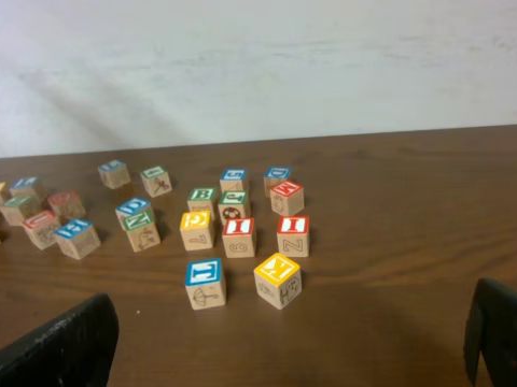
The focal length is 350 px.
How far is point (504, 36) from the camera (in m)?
0.54
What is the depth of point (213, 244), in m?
0.38
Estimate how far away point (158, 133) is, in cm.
62.5
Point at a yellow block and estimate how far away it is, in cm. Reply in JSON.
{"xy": [278, 268], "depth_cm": 30.5}
